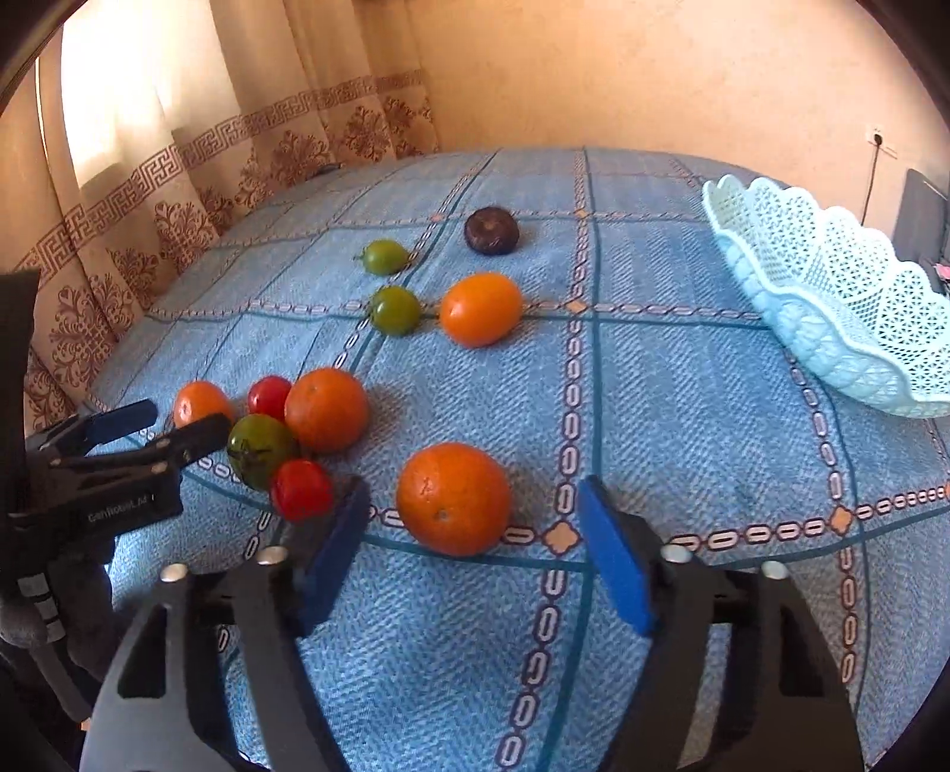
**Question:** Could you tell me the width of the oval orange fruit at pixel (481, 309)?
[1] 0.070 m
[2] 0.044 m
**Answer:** 2

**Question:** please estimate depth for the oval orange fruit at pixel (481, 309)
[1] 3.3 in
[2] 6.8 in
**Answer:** 2

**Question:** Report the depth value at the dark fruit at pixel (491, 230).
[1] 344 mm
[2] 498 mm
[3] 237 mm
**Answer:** 3

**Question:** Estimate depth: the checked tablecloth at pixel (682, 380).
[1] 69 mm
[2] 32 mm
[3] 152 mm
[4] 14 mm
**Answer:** 3

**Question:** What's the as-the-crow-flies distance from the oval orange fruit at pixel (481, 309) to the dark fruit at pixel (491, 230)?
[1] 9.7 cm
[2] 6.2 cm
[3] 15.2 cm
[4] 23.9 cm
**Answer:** 1

